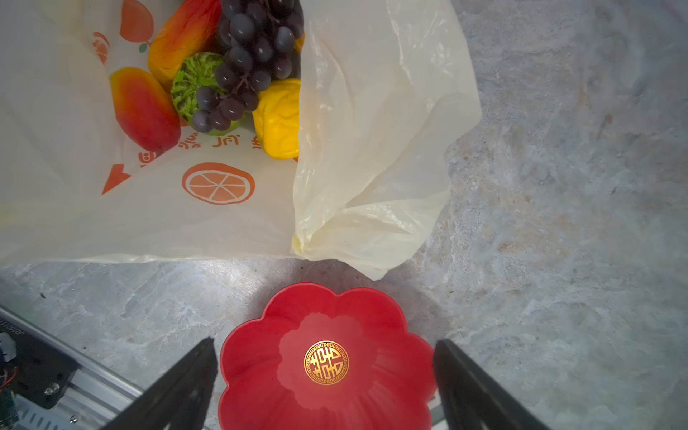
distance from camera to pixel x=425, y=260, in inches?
12.1
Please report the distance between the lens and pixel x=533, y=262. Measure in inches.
12.1
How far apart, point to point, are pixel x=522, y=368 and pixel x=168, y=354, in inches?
18.8
